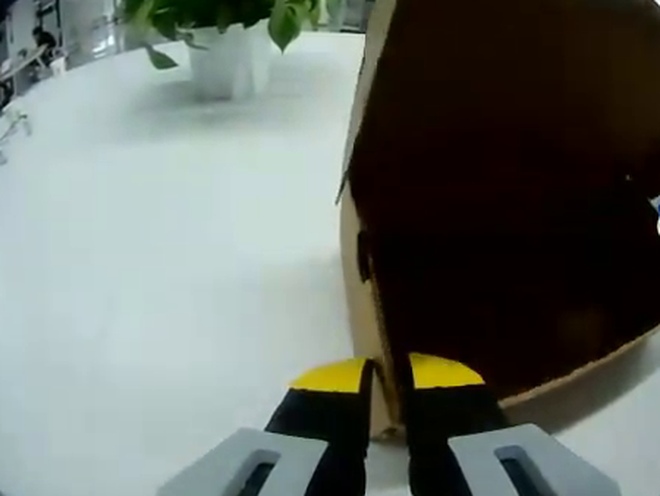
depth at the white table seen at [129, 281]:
226 mm
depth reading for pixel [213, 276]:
235 mm
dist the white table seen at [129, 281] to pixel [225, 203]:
120 mm
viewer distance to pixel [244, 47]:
383 mm
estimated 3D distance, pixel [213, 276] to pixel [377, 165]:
152 mm
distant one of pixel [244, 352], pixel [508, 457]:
pixel [244, 352]
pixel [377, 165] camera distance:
189 mm
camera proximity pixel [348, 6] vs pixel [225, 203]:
pixel [225, 203]
